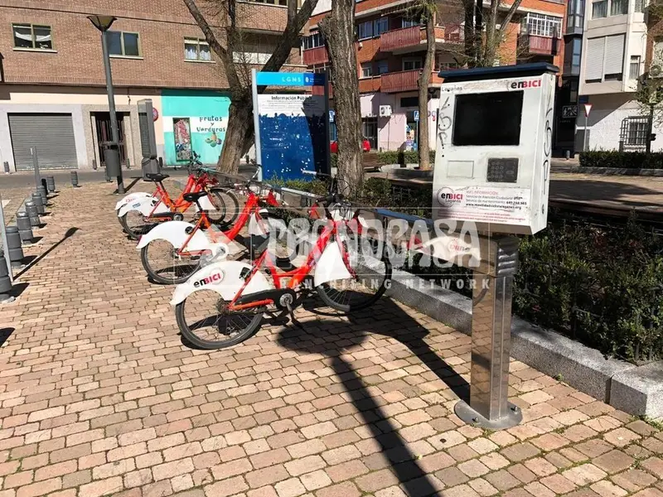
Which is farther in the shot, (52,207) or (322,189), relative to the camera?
(52,207)

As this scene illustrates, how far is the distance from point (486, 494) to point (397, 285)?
2967 millimetres

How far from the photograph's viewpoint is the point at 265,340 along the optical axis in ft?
15.4

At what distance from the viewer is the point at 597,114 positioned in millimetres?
34000

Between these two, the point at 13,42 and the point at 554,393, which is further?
the point at 13,42

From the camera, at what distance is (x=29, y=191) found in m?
16.0

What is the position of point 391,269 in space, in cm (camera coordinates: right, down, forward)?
(61, 21, 555)

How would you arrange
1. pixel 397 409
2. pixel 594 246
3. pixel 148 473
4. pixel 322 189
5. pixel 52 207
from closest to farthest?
pixel 148 473
pixel 397 409
pixel 594 246
pixel 322 189
pixel 52 207

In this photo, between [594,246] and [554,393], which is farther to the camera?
[594,246]

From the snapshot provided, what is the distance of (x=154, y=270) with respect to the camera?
21.3 feet

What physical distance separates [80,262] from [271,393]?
16.4 ft

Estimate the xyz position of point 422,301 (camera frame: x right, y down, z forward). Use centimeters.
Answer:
(86, 51, 520)

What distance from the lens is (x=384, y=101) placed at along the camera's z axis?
121ft

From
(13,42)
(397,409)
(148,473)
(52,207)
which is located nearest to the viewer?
(148,473)

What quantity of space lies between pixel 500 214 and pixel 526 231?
16 centimetres

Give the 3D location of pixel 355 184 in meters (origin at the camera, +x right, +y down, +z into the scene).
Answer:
(0.36, -0.97, 8.29)

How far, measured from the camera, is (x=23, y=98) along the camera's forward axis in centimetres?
2562

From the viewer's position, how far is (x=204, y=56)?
2983cm

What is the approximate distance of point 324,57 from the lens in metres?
39.6

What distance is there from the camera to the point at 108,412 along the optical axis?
3.57 metres

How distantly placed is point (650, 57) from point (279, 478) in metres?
36.0

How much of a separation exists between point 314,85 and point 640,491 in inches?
344

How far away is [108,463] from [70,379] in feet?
4.14
